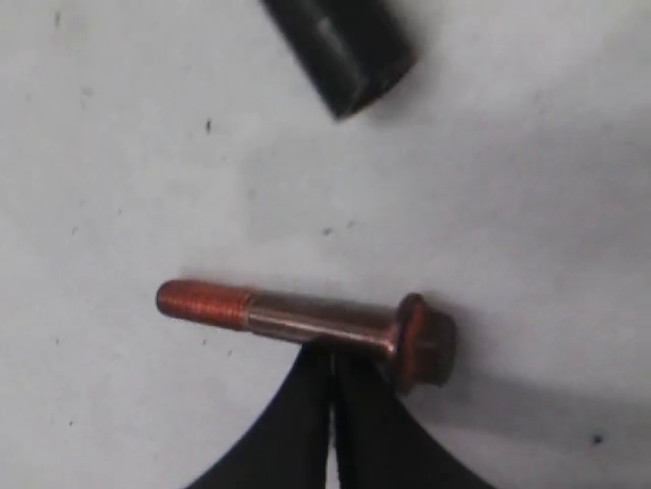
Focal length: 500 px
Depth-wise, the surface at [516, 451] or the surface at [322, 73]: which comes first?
The surface at [322, 73], it seems.
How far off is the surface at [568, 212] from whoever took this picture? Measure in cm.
Maybe 9.0 centimetres.
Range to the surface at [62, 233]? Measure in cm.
Its depth is about 13.7 centimetres.
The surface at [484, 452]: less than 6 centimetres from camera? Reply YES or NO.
NO
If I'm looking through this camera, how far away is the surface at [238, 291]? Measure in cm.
I'd say 11.3 centimetres.
